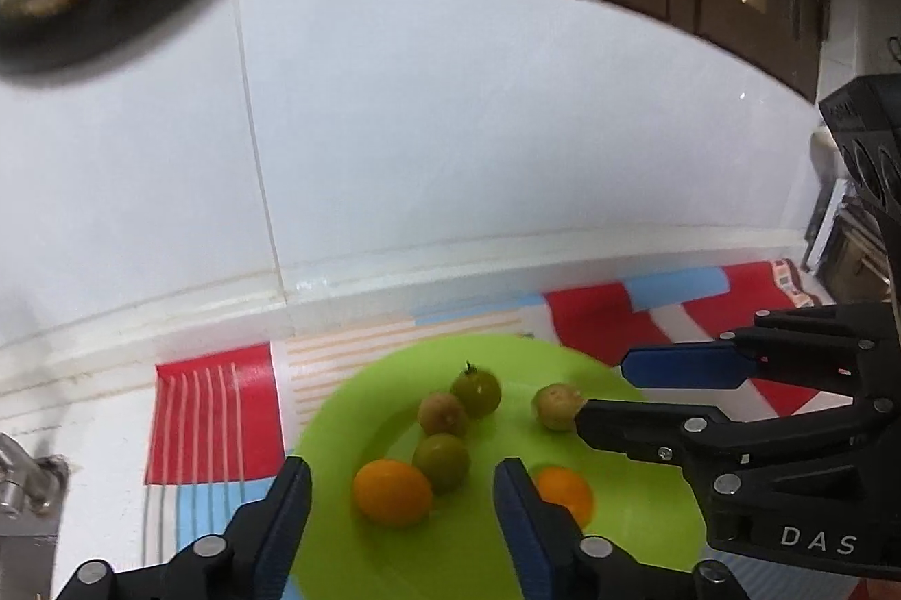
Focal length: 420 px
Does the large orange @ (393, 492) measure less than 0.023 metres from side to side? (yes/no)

No

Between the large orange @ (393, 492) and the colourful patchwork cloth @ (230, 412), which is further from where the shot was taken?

Comparing the colourful patchwork cloth @ (230, 412) with the large orange @ (393, 492), the object at greater depth is the colourful patchwork cloth.

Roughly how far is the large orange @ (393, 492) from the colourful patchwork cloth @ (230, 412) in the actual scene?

Between the large orange @ (393, 492) and the colourful patchwork cloth @ (230, 412), the distance is 0.124 metres.

